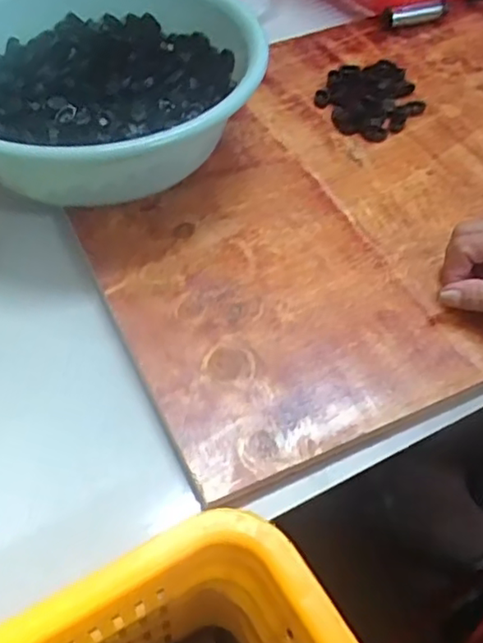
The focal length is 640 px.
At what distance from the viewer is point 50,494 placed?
42.1 centimetres

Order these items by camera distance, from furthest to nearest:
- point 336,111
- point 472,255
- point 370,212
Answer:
1. point 336,111
2. point 370,212
3. point 472,255

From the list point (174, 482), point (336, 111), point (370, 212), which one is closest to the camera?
point (174, 482)

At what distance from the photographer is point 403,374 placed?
46.5cm

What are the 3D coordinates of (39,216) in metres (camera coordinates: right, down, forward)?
(-0.181, -0.094, 0.555)

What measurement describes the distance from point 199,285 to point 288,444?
146 mm

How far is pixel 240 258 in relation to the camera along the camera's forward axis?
52.5 centimetres

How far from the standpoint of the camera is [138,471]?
1.416 feet

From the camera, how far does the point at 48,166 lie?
459 mm

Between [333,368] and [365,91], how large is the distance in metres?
0.329

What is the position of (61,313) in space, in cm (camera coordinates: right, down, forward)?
(-14.5, -0.6, 50.2)

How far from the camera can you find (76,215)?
54.2 centimetres

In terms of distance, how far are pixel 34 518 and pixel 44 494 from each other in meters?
0.018

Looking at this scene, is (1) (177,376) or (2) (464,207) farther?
(2) (464,207)

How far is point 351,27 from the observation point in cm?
74.6

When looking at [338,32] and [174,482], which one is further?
[338,32]

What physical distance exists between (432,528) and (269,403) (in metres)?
0.724

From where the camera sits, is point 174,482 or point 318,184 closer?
point 174,482

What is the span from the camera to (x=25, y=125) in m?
0.564

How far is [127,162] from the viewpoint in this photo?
1.532 ft

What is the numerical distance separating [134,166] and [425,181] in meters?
0.273

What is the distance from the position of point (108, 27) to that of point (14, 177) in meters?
0.243

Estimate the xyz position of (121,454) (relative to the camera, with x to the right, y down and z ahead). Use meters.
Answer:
(-0.084, 0.093, 0.438)
